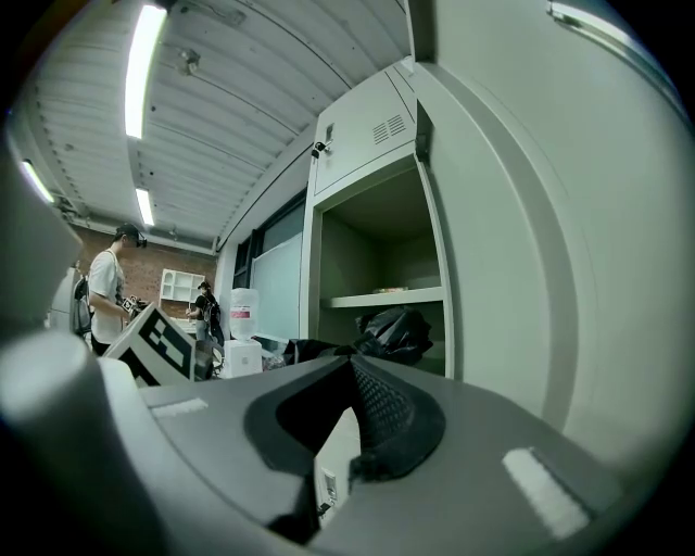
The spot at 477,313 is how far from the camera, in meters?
Somewhere near 0.128 meters.
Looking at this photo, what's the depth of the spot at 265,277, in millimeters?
The spot at 265,277 sits about 2309 millimeters away.
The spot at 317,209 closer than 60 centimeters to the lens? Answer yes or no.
yes
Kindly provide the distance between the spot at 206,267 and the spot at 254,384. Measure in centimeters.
Straight line: 485.5 centimeters.
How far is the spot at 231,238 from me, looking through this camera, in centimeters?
The camera is 308.1 centimeters from the spot at 231,238.
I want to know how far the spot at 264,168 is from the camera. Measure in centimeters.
177.5 centimeters.
